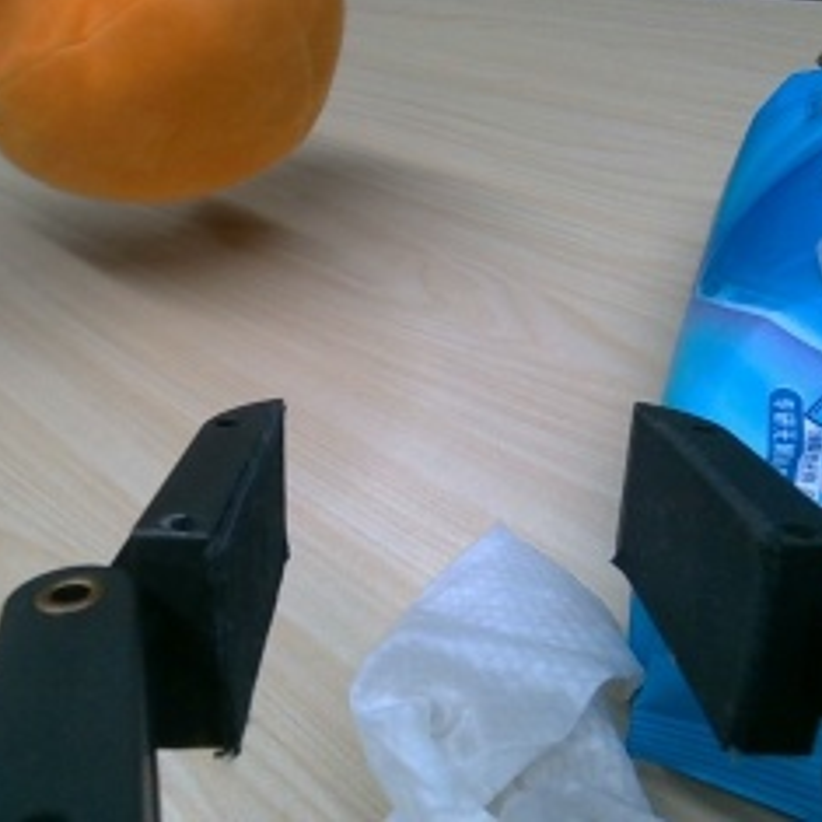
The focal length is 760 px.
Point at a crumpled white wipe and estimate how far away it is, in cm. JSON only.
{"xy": [498, 680], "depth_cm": 14.3}
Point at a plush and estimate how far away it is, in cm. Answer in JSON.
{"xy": [148, 78], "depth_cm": 23.1}
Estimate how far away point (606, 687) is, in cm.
14.1
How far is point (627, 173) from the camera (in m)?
0.336
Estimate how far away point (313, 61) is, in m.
0.252
